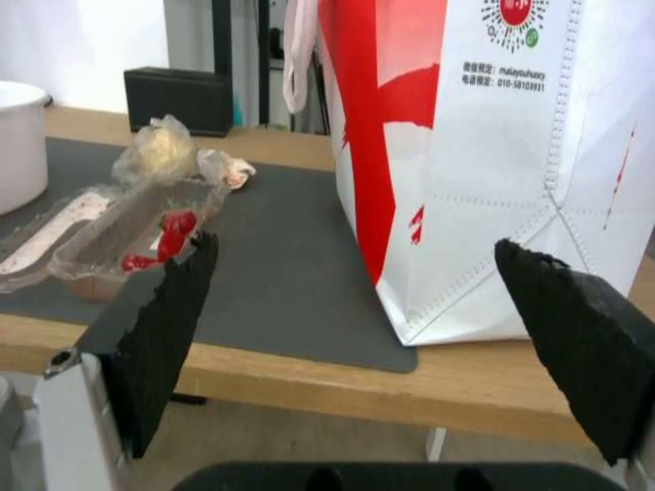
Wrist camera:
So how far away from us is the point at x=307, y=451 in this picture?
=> 1096 millimetres
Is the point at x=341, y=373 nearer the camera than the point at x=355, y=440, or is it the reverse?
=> The point at x=341, y=373
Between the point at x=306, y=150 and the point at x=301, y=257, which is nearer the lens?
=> The point at x=301, y=257
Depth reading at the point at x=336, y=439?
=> 1136 millimetres
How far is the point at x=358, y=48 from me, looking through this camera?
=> 252 millimetres
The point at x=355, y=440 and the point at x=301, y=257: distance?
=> 917 millimetres
